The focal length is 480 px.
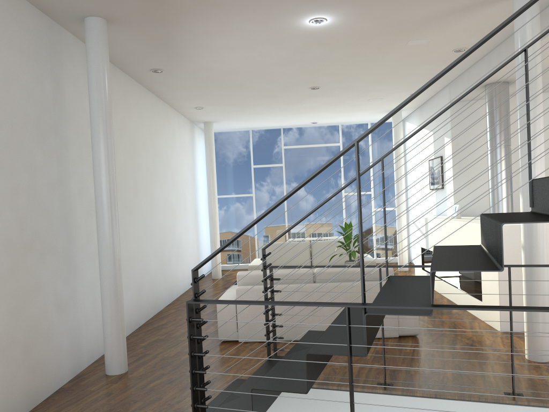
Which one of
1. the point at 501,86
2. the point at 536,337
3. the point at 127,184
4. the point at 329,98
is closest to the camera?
the point at 536,337

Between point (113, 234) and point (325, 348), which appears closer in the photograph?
point (325, 348)

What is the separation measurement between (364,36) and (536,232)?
1.97 m

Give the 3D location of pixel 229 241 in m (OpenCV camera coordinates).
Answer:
(-0.19, 0.10, 2.01)

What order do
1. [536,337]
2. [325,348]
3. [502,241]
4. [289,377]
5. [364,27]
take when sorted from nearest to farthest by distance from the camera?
[502,241] → [325,348] → [289,377] → [536,337] → [364,27]

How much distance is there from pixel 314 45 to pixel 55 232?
2487mm

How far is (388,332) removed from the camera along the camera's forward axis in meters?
3.75

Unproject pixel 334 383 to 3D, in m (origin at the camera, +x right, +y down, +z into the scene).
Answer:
(0.36, 1.00, 2.88)

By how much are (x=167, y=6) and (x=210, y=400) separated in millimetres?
2444

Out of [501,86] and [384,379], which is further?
[501,86]

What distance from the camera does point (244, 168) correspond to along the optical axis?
326 inches

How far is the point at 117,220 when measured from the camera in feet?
10.7

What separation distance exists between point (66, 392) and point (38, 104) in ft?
5.88

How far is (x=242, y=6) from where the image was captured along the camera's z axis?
3.10m

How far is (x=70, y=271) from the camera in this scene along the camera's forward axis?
3248 millimetres

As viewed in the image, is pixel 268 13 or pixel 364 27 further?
pixel 364 27

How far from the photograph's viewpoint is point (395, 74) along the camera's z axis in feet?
16.4

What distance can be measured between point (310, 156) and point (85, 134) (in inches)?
200

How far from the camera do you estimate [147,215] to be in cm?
493

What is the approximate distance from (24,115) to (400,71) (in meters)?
3.60

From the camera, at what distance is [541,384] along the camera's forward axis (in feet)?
8.90

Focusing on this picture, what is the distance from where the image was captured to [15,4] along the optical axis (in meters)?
2.76

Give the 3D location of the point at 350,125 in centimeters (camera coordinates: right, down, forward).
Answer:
(131, -159, 817)
